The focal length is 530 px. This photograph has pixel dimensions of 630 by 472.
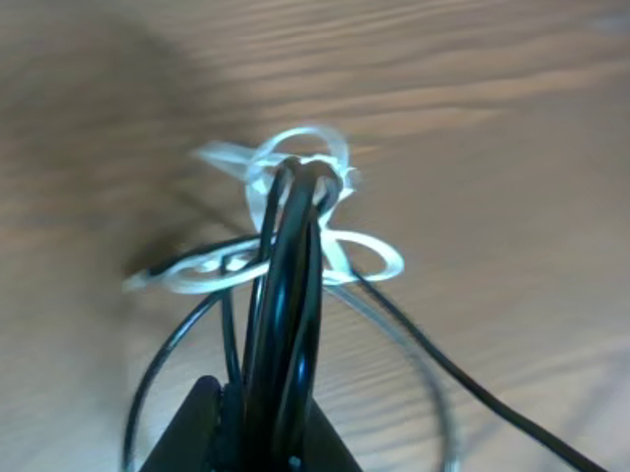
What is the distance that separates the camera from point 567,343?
0.357m

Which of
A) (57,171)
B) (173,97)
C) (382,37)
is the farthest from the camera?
(382,37)

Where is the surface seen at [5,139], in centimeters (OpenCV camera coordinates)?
(-17.0, -5.3, 26.8)

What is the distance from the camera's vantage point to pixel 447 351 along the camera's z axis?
0.330 meters

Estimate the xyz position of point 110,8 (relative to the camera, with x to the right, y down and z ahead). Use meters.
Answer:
(-0.123, -0.136, 0.298)

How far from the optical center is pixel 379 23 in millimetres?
353

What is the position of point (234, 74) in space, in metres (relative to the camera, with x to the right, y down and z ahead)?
(-0.050, -0.099, 0.316)

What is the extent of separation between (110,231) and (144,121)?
0.067 m

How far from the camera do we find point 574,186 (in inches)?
14.94

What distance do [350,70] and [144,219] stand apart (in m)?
0.163

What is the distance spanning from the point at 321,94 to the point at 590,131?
7.87 inches

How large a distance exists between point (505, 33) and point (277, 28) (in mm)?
167

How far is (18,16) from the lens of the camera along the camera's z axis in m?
0.280

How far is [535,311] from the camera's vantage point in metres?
0.354

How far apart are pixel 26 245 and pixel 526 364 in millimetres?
305

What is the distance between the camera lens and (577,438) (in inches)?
13.72

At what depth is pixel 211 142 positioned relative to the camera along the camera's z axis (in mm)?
304

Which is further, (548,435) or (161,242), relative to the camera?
(548,435)

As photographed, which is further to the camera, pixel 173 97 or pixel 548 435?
pixel 548 435

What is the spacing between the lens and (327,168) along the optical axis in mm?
319

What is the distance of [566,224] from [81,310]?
31.4cm

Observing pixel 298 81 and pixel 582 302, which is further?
pixel 582 302

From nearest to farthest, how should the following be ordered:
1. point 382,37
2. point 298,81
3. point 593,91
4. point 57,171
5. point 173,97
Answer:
point 57,171 < point 173,97 < point 298,81 < point 382,37 < point 593,91
